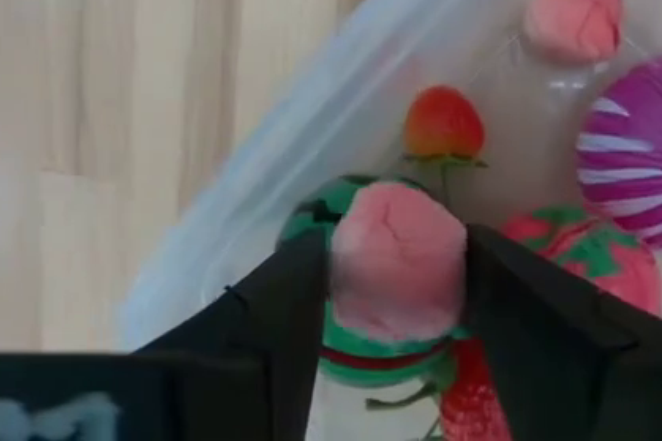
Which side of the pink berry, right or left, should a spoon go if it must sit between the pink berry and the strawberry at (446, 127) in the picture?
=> left
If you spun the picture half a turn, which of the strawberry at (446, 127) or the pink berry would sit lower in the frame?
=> the pink berry
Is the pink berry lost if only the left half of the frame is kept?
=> yes
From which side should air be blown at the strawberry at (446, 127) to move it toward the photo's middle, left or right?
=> right
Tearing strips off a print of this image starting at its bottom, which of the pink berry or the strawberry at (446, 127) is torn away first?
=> the strawberry
